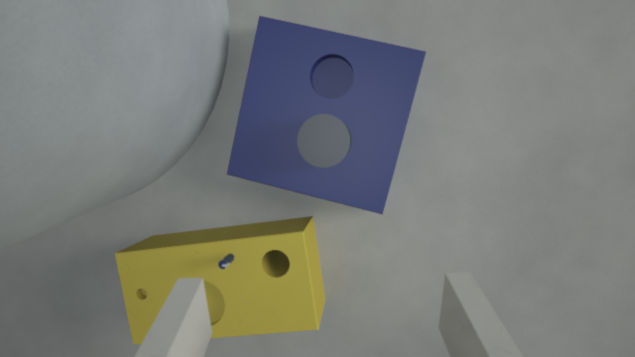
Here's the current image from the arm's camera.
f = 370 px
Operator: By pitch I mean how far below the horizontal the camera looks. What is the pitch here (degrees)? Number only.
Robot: 81
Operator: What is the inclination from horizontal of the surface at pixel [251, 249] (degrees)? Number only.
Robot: 0
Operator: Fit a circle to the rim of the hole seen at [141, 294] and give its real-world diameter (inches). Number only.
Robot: 0.2
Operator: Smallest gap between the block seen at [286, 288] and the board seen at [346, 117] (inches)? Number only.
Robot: 0.6
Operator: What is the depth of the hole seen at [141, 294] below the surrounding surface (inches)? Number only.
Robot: 0.2
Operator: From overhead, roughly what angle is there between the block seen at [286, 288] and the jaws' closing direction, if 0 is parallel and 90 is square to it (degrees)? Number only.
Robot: 7
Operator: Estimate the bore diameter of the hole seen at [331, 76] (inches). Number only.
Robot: 0.8
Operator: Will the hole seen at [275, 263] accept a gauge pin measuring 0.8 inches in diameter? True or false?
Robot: False
